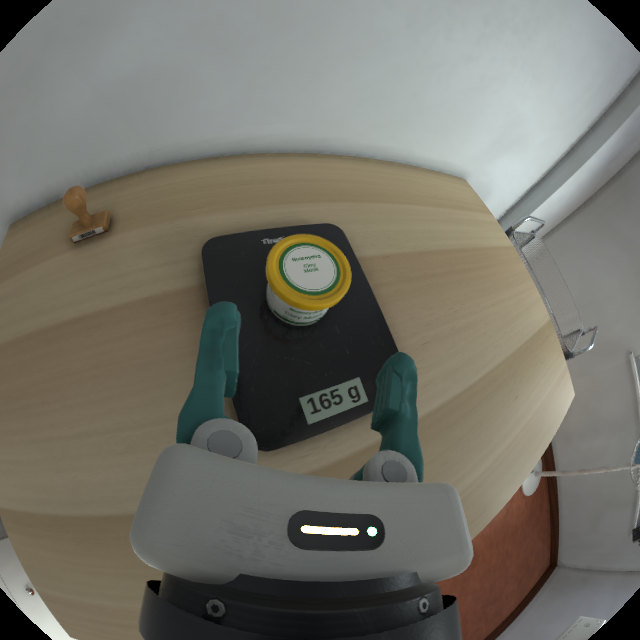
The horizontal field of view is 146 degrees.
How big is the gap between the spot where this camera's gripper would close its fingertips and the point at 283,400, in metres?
0.101

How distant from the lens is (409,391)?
0.104 m

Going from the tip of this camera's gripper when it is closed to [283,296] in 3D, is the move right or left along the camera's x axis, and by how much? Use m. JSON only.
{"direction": "left", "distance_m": 0.024}

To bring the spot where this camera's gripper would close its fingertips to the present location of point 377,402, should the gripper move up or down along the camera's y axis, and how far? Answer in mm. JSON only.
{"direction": "down", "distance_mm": 25}

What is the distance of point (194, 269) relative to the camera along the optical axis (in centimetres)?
24.3

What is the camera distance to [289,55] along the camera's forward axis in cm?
19.8

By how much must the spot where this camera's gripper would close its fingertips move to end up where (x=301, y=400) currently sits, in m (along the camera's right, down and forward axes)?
(-0.013, 0.056, 0.083)

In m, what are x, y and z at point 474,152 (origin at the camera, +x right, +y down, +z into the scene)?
(0.398, -0.432, 0.460)

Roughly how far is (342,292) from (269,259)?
6.3 cm

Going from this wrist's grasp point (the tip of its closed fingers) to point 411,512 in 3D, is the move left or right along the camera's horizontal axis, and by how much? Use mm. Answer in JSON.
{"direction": "right", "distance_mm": 23}

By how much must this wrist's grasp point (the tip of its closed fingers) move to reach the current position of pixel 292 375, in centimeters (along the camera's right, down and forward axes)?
(-2.1, 3.5, 9.0)

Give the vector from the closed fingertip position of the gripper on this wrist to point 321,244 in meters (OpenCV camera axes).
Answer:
(0.004, -0.078, 0.088)

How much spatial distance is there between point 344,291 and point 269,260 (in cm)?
6.3

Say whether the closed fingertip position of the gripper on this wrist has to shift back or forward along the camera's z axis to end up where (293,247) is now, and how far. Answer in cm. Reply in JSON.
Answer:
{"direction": "forward", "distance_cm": 7.9}

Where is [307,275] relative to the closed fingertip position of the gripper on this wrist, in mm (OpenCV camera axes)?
(-7, -47, 72)

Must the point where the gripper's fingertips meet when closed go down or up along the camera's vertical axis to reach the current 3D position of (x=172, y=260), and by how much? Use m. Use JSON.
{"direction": "up", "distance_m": 0.078}

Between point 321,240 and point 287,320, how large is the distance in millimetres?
77

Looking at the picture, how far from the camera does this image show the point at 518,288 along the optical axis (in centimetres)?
41.7

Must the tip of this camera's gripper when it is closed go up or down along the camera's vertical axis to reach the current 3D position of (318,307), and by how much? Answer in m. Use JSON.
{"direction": "up", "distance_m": 0.022}

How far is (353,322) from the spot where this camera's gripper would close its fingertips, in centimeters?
13.2
